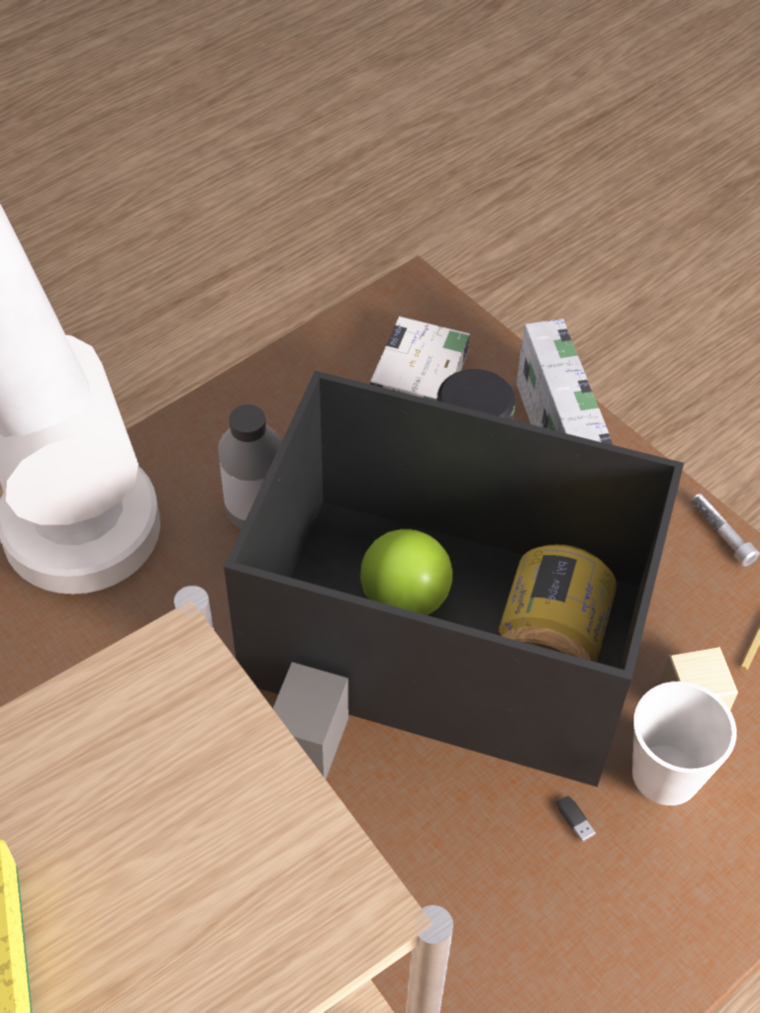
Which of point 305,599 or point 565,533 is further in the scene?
point 565,533

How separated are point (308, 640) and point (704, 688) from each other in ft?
0.990

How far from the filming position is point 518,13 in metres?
3.150

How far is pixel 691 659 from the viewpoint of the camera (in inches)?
44.76

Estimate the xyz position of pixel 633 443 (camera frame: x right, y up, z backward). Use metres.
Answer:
(0.236, 0.058, -1.322)

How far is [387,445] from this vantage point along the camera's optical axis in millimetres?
1181

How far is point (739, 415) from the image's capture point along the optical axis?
2468 mm

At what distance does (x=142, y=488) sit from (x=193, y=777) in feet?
1.925

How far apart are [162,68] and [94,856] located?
2.616 meters

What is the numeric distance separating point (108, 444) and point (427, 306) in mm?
446

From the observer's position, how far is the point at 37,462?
1078mm

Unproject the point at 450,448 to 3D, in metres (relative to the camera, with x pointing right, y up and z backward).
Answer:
(0.058, 0.047, -1.158)

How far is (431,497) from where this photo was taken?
3.994ft

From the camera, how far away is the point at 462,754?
44.54 inches

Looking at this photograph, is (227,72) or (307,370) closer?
(307,370)

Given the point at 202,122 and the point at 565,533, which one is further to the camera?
the point at 202,122

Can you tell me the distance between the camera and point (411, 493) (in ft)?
4.010
